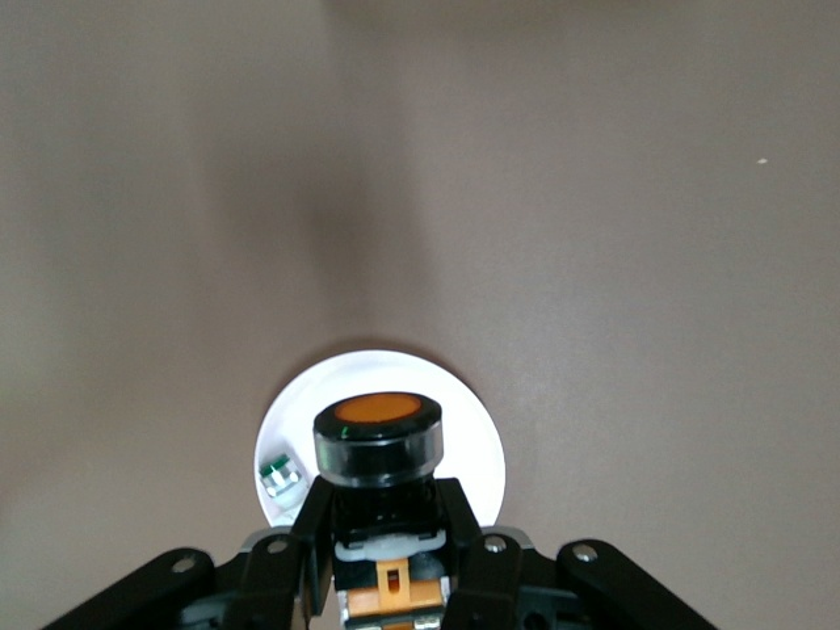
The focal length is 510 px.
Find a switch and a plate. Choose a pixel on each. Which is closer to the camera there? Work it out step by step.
Switch: at (378, 435), depth ≈ 12.9 cm
Plate: at (479, 440), depth ≈ 37.0 cm
Compare the depths: 12.9 < 37.0
Answer: switch
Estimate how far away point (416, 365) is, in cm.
36.3
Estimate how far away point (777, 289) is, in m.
0.36
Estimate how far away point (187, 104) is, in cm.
36.2
